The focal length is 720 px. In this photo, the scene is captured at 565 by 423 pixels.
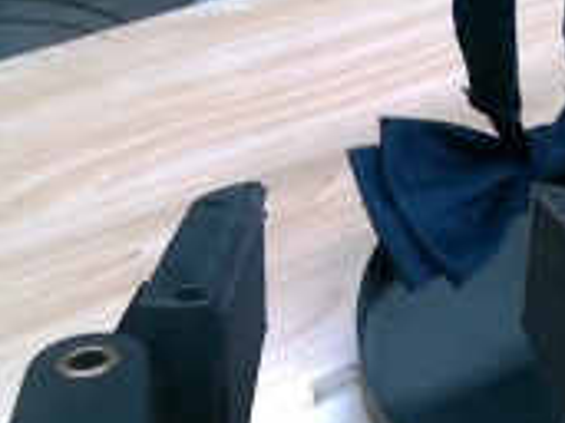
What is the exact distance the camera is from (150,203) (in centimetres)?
34.9

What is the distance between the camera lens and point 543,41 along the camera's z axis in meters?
0.401

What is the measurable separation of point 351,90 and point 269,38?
68mm

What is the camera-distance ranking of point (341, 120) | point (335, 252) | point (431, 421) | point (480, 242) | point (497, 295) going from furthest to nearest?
point (341, 120), point (335, 252), point (497, 295), point (431, 421), point (480, 242)

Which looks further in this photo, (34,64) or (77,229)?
(34,64)

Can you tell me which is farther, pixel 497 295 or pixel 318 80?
pixel 318 80

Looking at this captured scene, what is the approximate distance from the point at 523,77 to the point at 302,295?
0.591 ft

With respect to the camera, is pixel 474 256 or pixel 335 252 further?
pixel 335 252

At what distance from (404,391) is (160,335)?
0.710 ft

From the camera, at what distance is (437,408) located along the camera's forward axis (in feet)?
0.884

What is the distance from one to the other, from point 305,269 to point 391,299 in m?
0.041

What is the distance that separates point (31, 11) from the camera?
1.539 m

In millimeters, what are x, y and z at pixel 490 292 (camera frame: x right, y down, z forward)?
(88, 34, 298)

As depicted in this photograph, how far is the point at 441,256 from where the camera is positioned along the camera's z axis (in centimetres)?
20.9

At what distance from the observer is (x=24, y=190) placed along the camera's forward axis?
1.186 feet

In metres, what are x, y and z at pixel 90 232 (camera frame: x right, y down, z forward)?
(-0.089, 0.010, 0.341)

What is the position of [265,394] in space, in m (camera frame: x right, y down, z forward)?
(-0.006, 0.071, 0.281)

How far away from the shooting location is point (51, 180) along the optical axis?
14.34 inches

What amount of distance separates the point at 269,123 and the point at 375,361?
0.148 meters

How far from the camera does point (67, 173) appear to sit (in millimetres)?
367

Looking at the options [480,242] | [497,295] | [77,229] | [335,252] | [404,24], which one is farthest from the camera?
[404,24]

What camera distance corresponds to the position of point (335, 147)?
36.2 cm

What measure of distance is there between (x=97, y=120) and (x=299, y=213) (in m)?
0.129
